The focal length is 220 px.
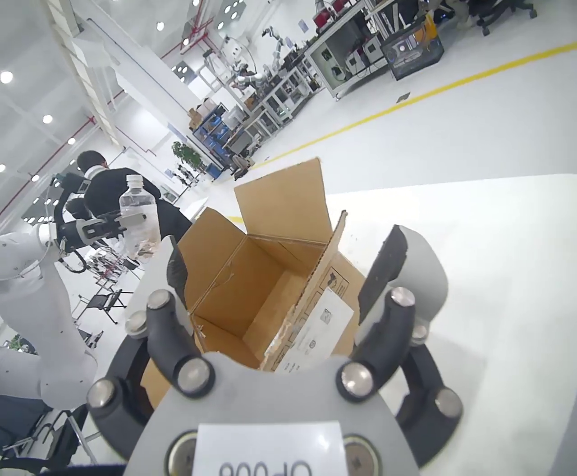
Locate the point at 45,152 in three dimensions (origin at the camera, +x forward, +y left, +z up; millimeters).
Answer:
(6067, 7128, 2397)

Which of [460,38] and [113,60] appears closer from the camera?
[460,38]

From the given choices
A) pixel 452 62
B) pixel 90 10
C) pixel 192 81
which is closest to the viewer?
pixel 452 62

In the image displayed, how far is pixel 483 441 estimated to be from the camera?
0.618 ft

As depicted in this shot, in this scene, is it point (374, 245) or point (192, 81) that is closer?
point (374, 245)

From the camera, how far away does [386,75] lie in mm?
2644

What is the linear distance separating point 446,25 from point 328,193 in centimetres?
252.8

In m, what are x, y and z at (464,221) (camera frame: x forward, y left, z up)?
(0.343, -0.307, 0.015)

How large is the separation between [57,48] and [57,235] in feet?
25.936

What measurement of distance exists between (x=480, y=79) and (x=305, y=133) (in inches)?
93.74

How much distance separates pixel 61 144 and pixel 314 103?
799.3 centimetres

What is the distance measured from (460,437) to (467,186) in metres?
0.376

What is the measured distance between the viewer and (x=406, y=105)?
192.1 centimetres

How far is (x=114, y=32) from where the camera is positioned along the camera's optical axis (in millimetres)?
4714

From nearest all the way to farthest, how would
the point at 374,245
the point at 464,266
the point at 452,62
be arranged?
the point at 464,266
the point at 374,245
the point at 452,62

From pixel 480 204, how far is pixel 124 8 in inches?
304.41

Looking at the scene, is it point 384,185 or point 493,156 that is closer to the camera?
point 493,156

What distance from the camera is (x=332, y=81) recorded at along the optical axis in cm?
317.9

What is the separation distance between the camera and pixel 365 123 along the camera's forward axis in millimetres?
2272

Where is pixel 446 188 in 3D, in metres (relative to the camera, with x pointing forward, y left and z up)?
(0.404, -0.324, 0.083)

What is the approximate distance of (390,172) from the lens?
5.039ft

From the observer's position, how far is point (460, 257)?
31.8 cm

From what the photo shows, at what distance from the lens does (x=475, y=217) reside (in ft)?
1.091
